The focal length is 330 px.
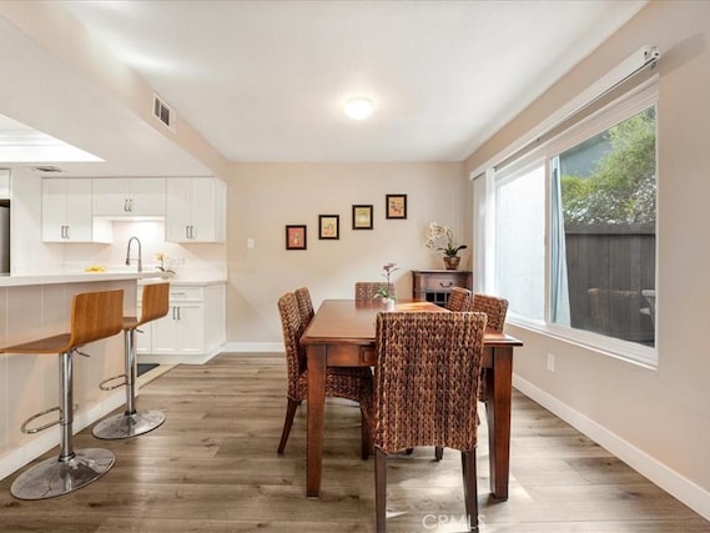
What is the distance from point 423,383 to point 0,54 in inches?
100.0

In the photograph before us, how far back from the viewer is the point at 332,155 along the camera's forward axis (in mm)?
4050

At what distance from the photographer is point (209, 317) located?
376 centimetres

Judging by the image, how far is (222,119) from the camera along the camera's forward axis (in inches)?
117

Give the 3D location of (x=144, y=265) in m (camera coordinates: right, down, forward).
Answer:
(-2.73, -0.01, 4.11)

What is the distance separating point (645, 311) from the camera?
1.94 metres

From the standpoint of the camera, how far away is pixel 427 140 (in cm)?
361

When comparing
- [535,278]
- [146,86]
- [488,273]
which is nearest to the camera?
[146,86]

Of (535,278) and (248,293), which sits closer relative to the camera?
(535,278)

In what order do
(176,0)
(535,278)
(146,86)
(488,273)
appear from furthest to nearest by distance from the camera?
1. (488,273)
2. (535,278)
3. (146,86)
4. (176,0)

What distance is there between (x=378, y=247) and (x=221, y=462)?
9.93 ft

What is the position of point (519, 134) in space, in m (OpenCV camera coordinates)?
(1.46, -1.18, 3.02)

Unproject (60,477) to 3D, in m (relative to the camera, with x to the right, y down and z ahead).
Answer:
(-1.49, 1.07, 1.60)

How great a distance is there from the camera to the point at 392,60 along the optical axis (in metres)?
2.19

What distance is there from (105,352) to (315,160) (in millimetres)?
3037

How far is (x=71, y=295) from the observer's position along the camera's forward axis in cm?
206

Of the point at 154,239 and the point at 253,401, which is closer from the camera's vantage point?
the point at 253,401

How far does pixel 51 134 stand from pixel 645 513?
173 inches

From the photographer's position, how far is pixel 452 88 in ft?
8.37

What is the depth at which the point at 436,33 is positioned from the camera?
1942mm

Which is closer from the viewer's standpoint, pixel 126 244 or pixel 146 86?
pixel 146 86

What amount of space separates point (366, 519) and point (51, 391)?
1.94 meters

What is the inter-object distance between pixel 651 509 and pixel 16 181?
5750 millimetres
